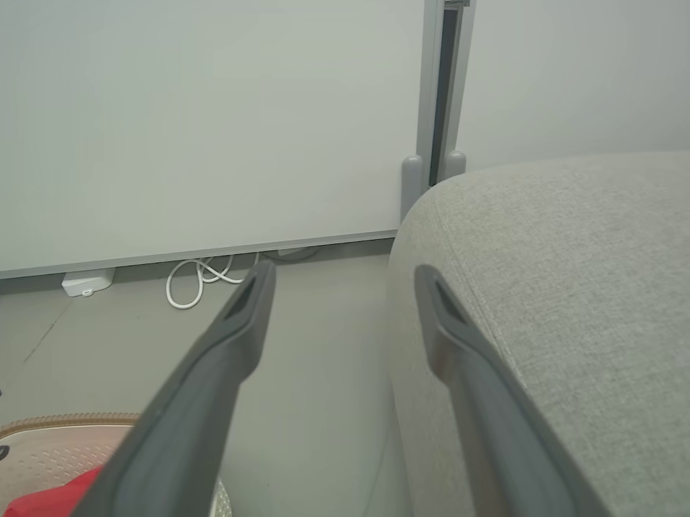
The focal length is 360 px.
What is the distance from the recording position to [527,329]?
19.5cm

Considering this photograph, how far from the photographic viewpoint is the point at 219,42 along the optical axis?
504 mm

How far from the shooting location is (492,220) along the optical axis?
0.904 feet

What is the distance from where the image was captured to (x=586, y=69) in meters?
0.563

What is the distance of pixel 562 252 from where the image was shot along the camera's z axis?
226 millimetres

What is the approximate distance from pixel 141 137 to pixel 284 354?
1.435 ft

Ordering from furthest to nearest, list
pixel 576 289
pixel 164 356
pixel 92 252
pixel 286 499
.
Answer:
pixel 92 252
pixel 164 356
pixel 286 499
pixel 576 289

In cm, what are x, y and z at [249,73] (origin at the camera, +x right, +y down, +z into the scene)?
(-14.7, -28.5, 53.3)

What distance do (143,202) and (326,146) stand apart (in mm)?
358

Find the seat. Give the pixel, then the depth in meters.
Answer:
(645, 286), 0.189 meters

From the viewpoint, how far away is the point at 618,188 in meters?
0.274

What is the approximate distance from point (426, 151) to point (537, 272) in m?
0.469

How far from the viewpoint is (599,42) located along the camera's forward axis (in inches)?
21.14

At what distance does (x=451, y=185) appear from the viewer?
350mm

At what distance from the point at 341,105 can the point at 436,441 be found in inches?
20.27

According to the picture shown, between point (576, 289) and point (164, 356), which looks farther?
point (164, 356)

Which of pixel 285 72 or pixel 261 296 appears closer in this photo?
pixel 261 296

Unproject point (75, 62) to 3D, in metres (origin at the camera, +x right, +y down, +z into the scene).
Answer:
(-0.400, -0.292, 0.502)

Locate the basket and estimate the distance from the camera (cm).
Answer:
[45,445], 38.1 cm
